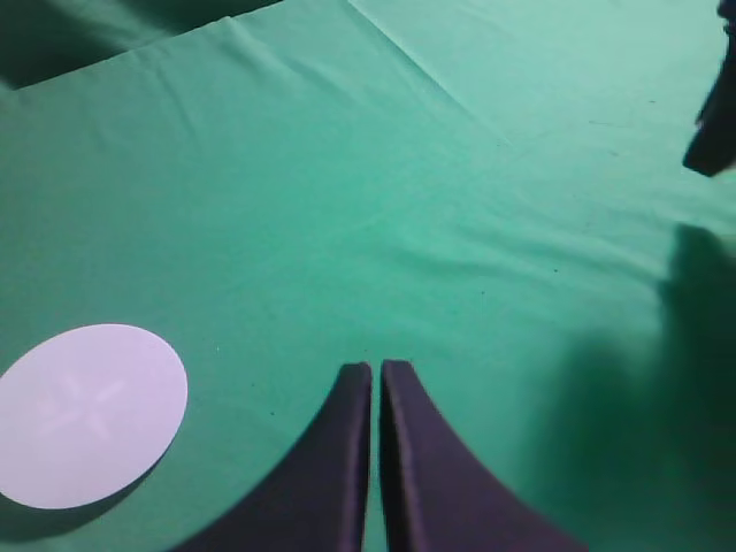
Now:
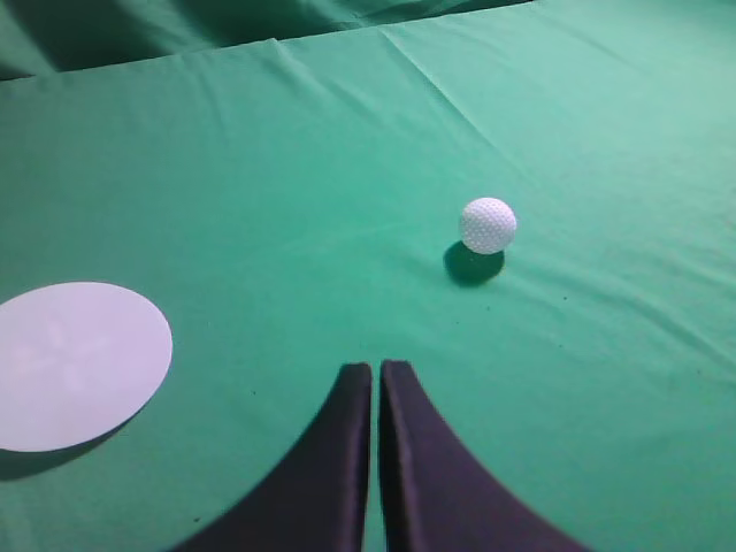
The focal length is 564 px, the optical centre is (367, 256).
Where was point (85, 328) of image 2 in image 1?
[99, 373]
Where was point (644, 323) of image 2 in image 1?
[634, 286]
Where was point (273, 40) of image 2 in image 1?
[227, 19]
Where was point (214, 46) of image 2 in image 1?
[167, 34]
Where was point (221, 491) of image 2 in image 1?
hidden
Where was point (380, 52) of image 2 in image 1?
[338, 16]
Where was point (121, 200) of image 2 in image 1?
[106, 228]
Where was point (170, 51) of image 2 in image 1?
[123, 48]
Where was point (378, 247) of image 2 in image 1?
[368, 242]
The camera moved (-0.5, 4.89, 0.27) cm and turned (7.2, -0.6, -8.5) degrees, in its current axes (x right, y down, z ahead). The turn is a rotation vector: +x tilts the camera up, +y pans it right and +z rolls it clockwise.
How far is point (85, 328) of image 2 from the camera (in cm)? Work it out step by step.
Match in image 1: (99, 373)
Lens distortion: small
Corrected for the turn = (99, 373) rotated by (-7.2, 0.6, 8.5) degrees = (78, 406)
Shift in y = 406 − 328 = 78 px
Pixels from centre = 406 − 256 = 150 px
Depth = (focal length × move down − pixels from centre × move ahead) ÷ shift = (564 × 4.89 − 150 × 0.27) ÷ 78 = (2757.96 − 40.5) ÷ 78 = 2717.46 ÷ 78 = 34.8 cm
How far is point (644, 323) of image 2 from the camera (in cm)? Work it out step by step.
Match in image 1: (634, 286)
Lens distortion: small
Corrected for the turn = (634, 286) rotated by (-7.2, 0.6, 8.5) degrees = (634, 399)
Shift in y = 399 − 323 = 76 px
Pixels from centre = 399 − 256 = 143 px
Depth = (focal length × move down − pixels from centre × move ahead) ÷ shift = (564 × 4.89 − 143 × 0.27) ÷ 76 = (2757.96 − 38.61) ÷ 76 = 2719.35 ÷ 76 = 35.8 cm
